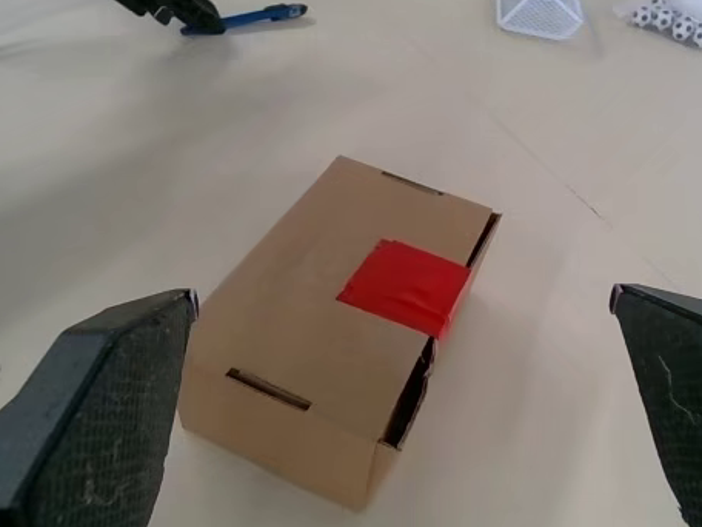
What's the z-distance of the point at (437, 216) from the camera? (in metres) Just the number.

0.293

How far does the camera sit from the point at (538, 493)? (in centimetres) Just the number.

25.1

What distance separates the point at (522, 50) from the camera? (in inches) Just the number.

22.1

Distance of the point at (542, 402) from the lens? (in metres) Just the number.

0.283

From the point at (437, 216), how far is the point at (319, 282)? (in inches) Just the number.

2.9

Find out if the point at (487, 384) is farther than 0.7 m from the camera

no

